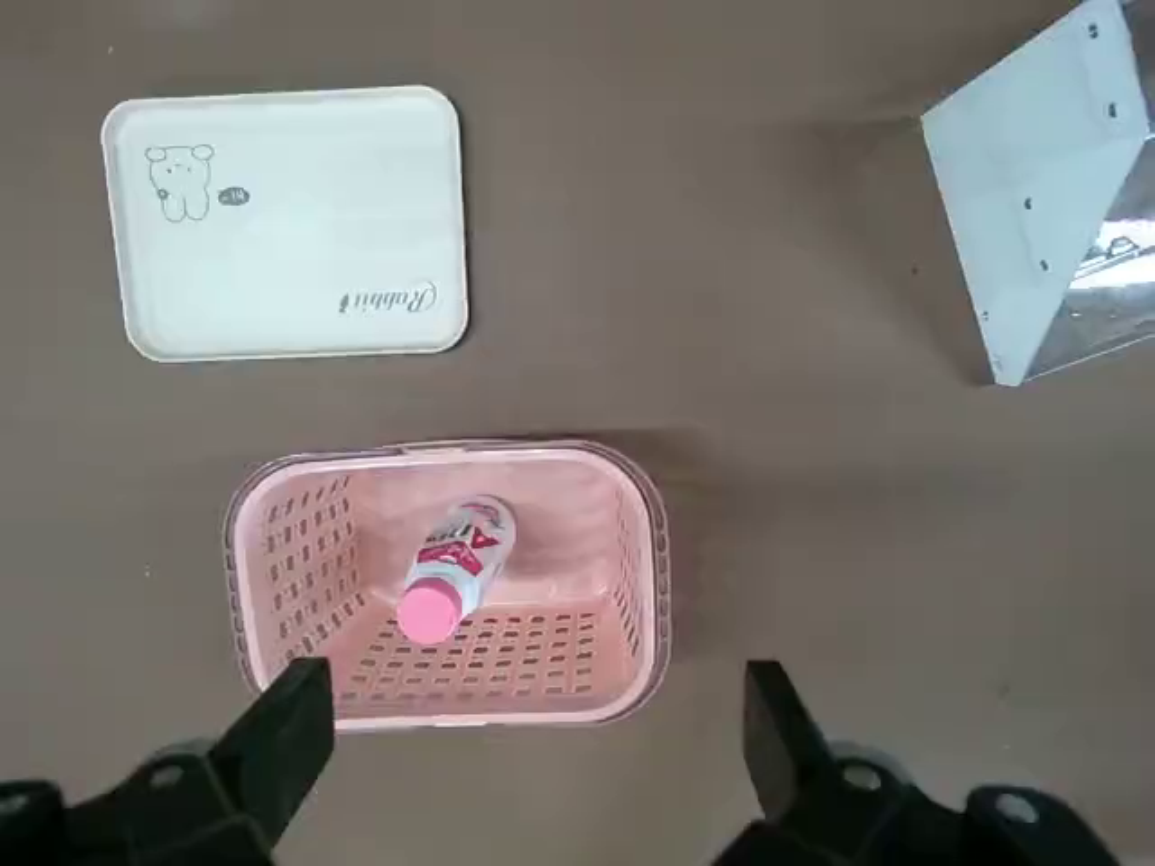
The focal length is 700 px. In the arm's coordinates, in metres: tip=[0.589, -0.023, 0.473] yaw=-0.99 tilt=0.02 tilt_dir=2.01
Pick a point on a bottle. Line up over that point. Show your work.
Bottle: pixel (452, 569)
Going straight down, the gripper lands at: (586, 464)
Gap right in the picture ≈ -0.090 m
Gap up in the picture ≈ -0.071 m
Picture right, in the arm's axes = (cos(yaw), sin(yaw)) = (cos(-0.99), sin(-0.99)) = (0.549, -0.836)
Picture up, in the arm's axes = (-sin(yaw), cos(yaw)) = (0.836, 0.549)
Move = gap right * picture right + gap up * picture up = -0.090 * (0.549, -0.836) + (-0.071) * (0.836, 0.549) = (-0.109, 0.036) m
New position = tip + move = (0.589, -0.023) + (-0.109, 0.036) = (0.480, 0.013) m
Distance to move = sqrt((-0.109)^2 + 0.036^2) = 0.115 m
Lined up before the move (within 0.02 m)? 0.115 >= 0.02, so no
